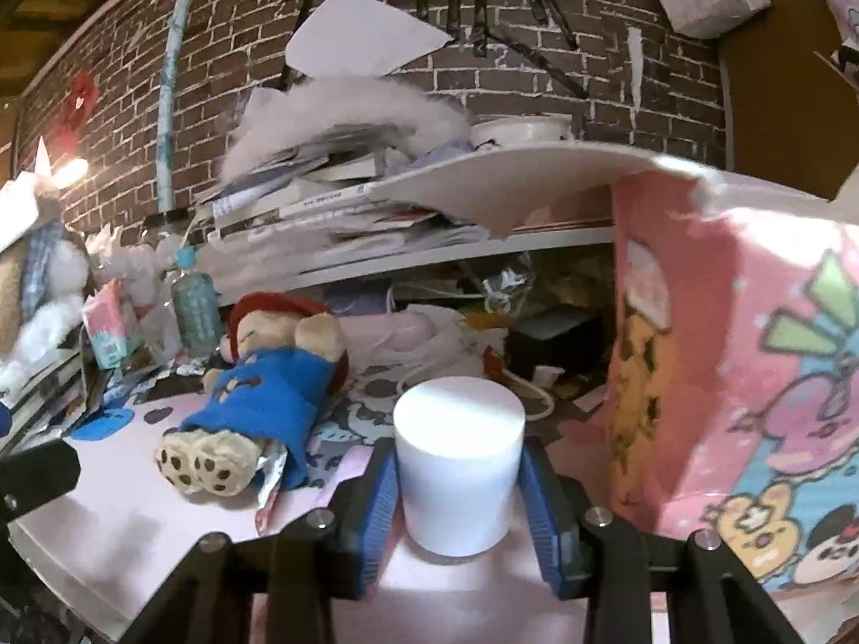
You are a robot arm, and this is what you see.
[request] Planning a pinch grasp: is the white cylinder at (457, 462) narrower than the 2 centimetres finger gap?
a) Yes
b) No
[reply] b
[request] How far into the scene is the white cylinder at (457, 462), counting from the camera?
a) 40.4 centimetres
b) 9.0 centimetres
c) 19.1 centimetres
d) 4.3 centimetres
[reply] b
